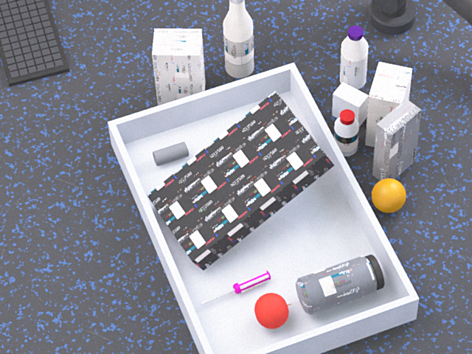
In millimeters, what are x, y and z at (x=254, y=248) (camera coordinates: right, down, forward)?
(36, 138, 2900)

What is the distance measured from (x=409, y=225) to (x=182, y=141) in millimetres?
483

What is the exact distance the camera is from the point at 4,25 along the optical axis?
323.1 cm

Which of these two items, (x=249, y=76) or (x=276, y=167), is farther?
(x=249, y=76)

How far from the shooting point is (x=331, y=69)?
3.153m

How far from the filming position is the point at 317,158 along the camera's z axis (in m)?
2.805

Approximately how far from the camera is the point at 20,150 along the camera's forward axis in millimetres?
3056

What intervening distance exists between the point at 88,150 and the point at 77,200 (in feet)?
0.399

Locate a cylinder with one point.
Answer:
[170,153]

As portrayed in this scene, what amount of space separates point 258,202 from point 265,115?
17.8 cm

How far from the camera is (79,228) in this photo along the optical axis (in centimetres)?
294.1

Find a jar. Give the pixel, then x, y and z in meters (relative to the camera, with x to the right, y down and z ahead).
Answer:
[339, 284], at (0.191, 0.197, 2.769)

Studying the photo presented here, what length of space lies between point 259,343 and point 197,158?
1.259 feet

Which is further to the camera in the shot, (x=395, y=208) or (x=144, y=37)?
(x=144, y=37)

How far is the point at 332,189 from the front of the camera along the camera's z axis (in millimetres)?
2975

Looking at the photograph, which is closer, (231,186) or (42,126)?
(231,186)

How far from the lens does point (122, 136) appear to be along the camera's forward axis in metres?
3.028

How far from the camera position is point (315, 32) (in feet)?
10.540

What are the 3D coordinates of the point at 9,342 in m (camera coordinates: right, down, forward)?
(-0.420, 0.308, 2.800)
